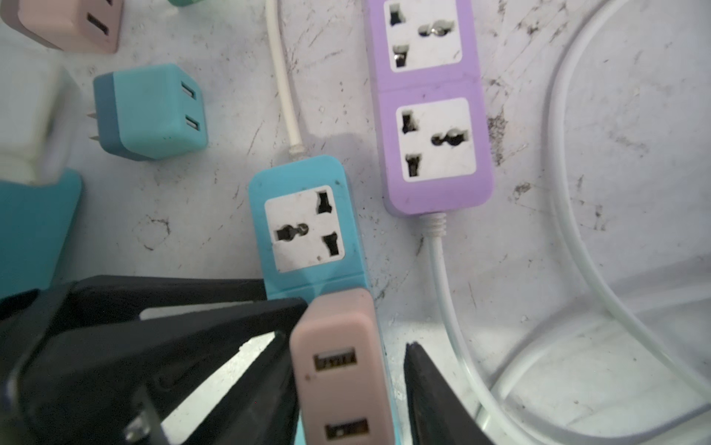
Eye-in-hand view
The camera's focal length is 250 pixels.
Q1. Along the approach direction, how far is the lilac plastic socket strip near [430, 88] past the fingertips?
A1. ~6.9 cm

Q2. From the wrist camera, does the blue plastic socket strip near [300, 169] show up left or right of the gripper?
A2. left

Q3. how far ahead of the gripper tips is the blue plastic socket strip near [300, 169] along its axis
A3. ~5.7 cm

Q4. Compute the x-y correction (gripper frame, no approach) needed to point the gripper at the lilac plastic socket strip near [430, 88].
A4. right: 3.9 cm, up: 8.4 cm

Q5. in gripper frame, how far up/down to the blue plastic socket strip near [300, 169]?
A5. up: 5.1 cm

